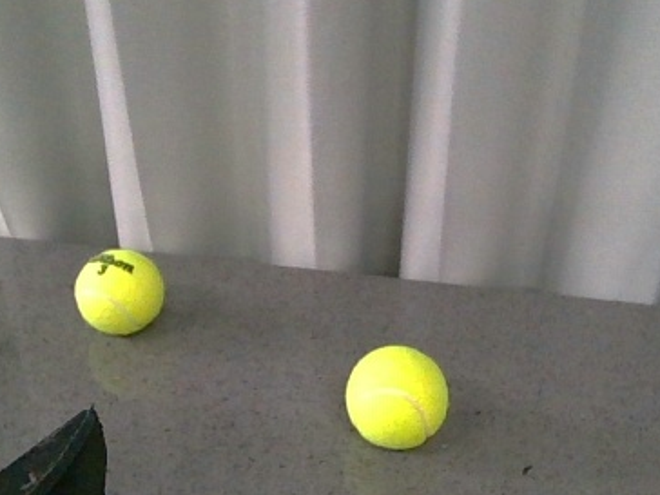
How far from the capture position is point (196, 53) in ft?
2.058

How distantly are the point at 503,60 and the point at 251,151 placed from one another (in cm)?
23.8

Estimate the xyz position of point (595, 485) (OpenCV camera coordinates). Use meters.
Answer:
(0.171, 0.153, 0.457)

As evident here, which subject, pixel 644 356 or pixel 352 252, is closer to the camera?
pixel 644 356

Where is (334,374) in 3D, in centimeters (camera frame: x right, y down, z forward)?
(0.4, 9.8, 55.1)

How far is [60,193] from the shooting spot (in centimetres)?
72.9

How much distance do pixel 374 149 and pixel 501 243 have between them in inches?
5.79

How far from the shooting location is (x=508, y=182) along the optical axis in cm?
63.6

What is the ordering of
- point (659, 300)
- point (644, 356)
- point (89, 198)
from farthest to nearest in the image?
point (89, 198), point (659, 300), point (644, 356)

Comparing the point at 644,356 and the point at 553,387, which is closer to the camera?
the point at 553,387

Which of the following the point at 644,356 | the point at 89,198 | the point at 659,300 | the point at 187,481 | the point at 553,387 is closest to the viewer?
the point at 187,481

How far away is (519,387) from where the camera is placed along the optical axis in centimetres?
54.3

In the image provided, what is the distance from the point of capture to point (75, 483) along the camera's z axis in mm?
88

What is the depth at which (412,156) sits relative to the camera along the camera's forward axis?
62.8 cm

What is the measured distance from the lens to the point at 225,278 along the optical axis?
2.218ft

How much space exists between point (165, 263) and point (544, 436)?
1.261ft

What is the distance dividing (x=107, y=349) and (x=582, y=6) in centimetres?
45.8

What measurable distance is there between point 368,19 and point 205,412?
33.0cm

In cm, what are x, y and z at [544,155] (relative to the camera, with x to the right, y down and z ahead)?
(18.7, -8.0, 62.7)

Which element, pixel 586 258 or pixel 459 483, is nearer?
pixel 459 483

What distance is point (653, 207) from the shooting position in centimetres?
60.8

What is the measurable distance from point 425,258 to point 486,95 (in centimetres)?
16.3

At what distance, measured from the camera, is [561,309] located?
0.643 metres
